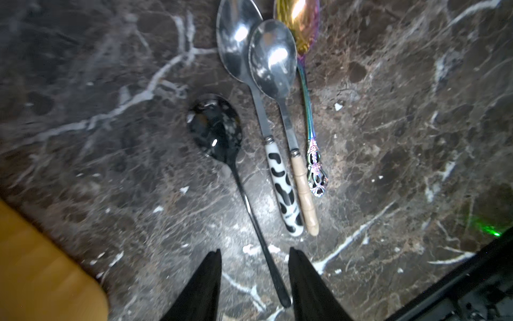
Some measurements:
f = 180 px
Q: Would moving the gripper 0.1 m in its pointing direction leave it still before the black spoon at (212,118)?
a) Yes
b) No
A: b
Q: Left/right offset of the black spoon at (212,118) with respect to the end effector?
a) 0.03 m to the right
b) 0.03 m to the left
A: b
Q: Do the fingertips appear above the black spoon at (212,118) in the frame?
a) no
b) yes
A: a
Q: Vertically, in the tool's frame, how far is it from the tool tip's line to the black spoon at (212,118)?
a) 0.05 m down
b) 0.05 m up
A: b
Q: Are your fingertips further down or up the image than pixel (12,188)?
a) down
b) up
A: a
